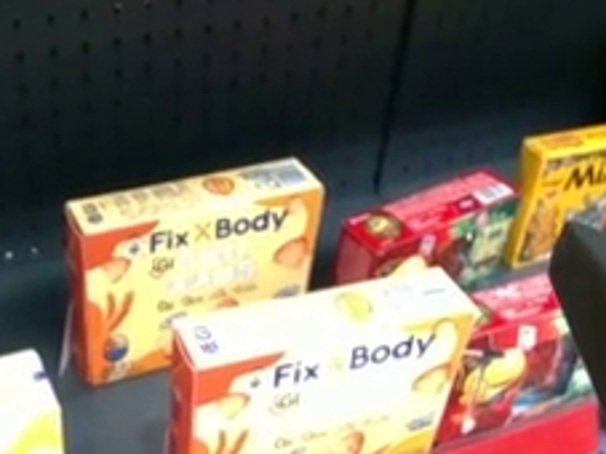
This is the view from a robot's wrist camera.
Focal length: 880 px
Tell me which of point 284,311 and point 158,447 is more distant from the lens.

point 158,447

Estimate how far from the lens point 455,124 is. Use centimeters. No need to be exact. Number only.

86

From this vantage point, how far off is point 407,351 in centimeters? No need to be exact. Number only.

51

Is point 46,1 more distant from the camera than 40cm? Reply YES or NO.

YES

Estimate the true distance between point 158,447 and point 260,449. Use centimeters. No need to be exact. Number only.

10

